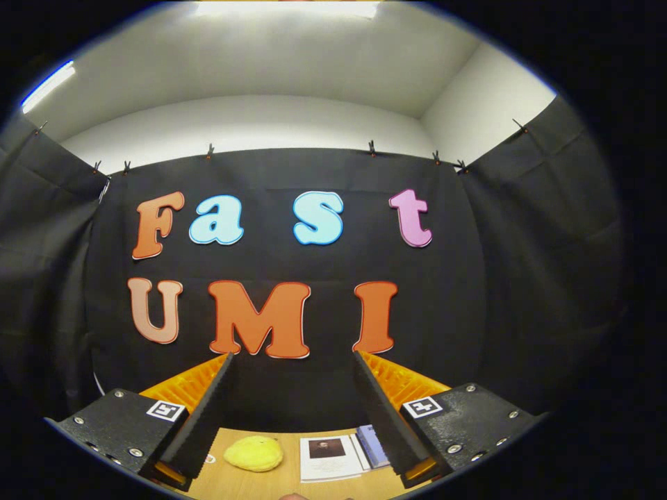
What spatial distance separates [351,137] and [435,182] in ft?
2.642

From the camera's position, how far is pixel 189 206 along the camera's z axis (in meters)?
0.826

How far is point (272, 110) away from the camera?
1429 mm

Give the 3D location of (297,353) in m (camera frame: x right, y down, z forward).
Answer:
(-0.113, 0.416, 0.713)

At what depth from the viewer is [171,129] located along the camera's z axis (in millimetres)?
1129

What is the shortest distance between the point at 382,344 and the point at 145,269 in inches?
40.06

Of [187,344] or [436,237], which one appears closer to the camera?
[187,344]

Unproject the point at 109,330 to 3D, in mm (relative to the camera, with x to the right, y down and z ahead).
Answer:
(-981, 412, 575)

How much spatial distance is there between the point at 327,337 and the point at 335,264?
1.000 feet

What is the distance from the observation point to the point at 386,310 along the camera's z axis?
2.693ft

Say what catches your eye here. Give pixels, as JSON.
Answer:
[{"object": "small square marker", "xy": [167, 410]}, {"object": "bluish booklet", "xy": [372, 444]}, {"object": "light strip", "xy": [48, 85]}, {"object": "wooden table", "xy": [254, 482]}, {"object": "white printed sheet", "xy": [331, 458]}]

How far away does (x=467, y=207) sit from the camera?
108.8 cm

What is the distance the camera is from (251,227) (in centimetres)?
84.2

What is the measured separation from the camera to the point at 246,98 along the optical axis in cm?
141.4

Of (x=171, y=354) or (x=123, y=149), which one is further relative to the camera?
(x=123, y=149)

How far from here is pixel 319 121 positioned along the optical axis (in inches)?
59.20

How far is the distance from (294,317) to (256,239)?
364 millimetres
